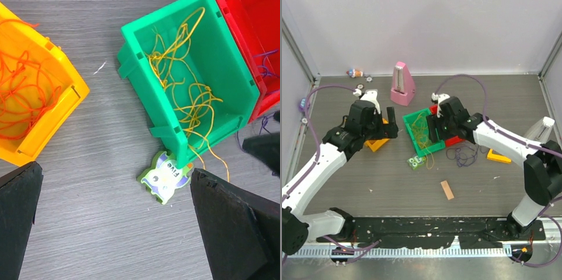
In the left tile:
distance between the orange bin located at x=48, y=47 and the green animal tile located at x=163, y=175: 208 millimeters
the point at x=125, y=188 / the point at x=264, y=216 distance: 275 millimeters
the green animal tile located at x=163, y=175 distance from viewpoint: 339 millimeters
